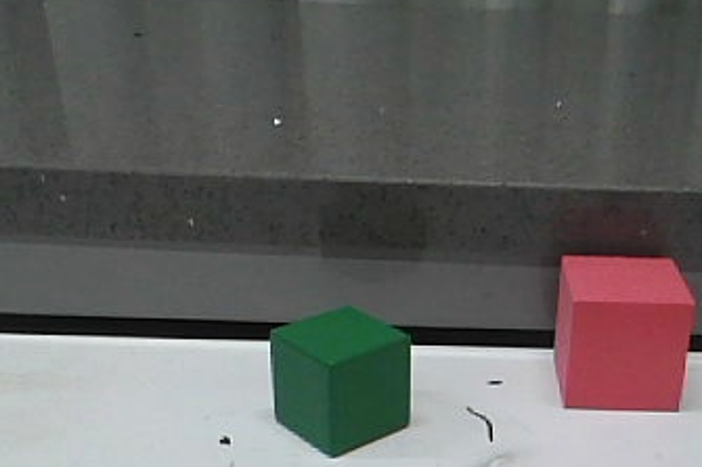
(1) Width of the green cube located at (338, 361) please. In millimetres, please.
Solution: roughly 64 millimeters
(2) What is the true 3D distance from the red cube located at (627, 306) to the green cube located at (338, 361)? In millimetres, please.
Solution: roughly 143 millimeters
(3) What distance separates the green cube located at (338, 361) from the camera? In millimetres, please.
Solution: roughly 457 millimeters
